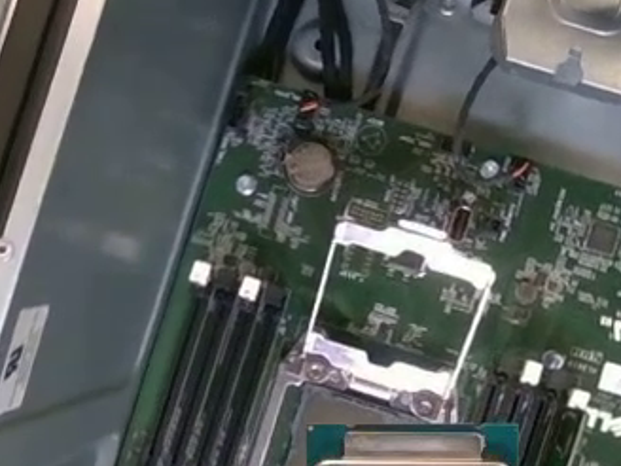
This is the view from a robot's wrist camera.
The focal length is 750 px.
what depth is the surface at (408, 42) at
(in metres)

Looks like 0.329 metres.

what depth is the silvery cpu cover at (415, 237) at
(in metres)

Looks like 0.302 metres.

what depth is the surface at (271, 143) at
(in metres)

Looks like 0.316 metres.

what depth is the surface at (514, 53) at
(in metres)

Looks like 0.226 metres.

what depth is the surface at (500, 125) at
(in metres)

Looks like 0.321 metres.

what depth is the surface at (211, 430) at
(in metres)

Looks like 0.303 metres.

